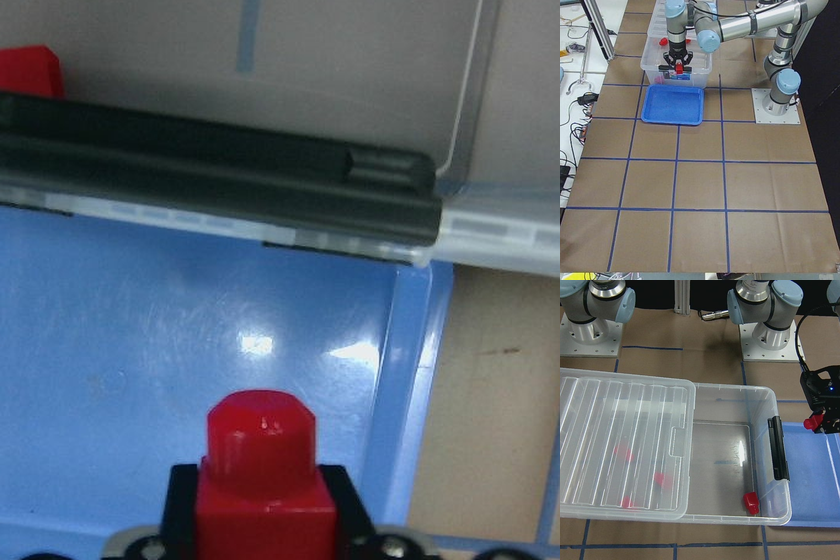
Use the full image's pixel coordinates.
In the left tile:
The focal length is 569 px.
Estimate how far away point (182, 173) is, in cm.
18.6
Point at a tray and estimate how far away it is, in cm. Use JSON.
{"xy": [130, 350], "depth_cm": 36.8}
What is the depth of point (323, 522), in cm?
12.8
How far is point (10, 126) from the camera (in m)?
0.188
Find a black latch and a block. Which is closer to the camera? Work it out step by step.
Black latch: at (155, 164), depth ≈ 18.6 cm
Block: at (259, 479), depth ≈ 13.0 cm
Depths: 13.0 < 18.6
Closer: block
